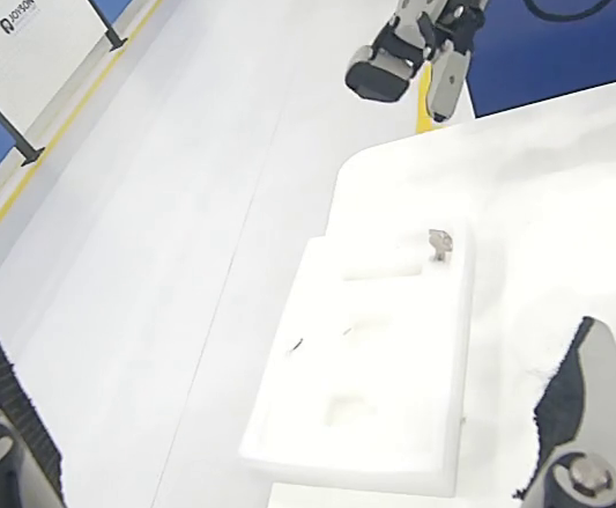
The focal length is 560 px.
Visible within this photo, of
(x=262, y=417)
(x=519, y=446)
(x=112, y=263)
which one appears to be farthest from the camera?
(x=112, y=263)

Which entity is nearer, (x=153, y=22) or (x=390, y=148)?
(x=390, y=148)

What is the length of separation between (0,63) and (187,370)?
2823 mm

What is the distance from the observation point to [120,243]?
226.0cm

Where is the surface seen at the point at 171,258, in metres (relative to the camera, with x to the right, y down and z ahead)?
(-0.497, 0.017, 2.014)

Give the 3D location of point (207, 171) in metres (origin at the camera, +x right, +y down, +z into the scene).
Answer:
(-0.425, -0.344, 2.359)

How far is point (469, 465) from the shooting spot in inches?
18.21

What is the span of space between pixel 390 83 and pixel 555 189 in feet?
0.947

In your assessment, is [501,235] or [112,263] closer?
[501,235]

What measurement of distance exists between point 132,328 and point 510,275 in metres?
1.492

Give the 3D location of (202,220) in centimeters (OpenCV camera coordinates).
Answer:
(-39.8, -12.5, 210.4)

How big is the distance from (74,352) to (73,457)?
44.4cm

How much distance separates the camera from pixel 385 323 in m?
0.574

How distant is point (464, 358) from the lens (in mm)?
532

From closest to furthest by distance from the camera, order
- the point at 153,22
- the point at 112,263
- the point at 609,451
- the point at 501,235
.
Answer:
the point at 609,451 → the point at 501,235 → the point at 112,263 → the point at 153,22

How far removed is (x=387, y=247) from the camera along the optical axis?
651 millimetres

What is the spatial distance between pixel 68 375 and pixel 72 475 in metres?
0.412

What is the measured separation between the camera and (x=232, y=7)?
3.795 m

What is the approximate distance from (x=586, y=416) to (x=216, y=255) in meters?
1.859

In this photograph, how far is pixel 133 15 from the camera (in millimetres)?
4711

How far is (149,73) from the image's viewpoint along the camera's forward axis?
3.601 meters

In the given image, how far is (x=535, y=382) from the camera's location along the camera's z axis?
1.616ft
